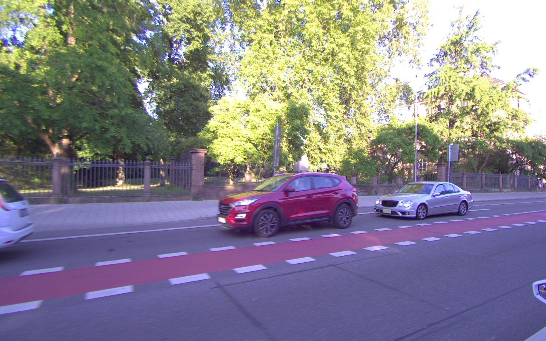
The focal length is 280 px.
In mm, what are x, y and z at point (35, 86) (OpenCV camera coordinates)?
(-9877, -3404, 11567)

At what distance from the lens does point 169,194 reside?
14.7 metres

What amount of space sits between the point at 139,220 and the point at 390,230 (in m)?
8.30

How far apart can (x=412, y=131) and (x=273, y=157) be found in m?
17.5

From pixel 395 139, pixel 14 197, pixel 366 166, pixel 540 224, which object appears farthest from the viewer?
pixel 366 166

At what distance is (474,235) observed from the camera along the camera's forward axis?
24.0ft

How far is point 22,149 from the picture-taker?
24.4 meters

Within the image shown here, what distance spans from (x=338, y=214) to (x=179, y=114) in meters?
22.1

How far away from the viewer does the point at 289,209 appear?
7.49 m

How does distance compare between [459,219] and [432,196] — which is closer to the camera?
[459,219]

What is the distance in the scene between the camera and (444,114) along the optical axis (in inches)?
1264

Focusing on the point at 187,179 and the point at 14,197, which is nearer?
the point at 14,197

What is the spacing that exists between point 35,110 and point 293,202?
1145cm

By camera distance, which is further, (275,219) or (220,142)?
(220,142)

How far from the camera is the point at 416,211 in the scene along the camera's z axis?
10.4m

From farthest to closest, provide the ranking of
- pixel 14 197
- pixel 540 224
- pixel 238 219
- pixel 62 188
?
pixel 62 188, pixel 540 224, pixel 238 219, pixel 14 197

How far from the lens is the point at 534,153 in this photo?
34.8 metres

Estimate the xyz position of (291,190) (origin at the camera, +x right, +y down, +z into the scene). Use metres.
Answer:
(0.43, 0.45, 7.38)

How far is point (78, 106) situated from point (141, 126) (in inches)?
148

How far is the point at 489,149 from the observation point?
38332 mm

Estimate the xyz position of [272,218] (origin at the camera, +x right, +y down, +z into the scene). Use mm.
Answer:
(-80, 1154, 7253)

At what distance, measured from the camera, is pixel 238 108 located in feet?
55.2

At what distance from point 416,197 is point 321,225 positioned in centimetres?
438
